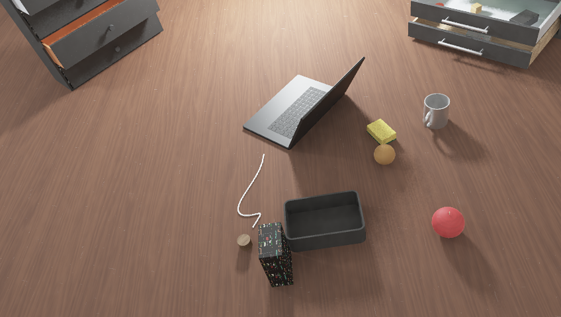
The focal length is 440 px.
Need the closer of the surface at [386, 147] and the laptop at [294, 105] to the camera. surface at [386, 147]
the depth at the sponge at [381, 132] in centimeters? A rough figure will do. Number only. 145
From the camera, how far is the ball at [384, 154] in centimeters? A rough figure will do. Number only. 136
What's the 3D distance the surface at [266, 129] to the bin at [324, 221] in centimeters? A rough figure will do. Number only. 46
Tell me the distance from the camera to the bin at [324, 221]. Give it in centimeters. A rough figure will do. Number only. 130
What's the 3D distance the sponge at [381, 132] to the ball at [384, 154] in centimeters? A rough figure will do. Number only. 12
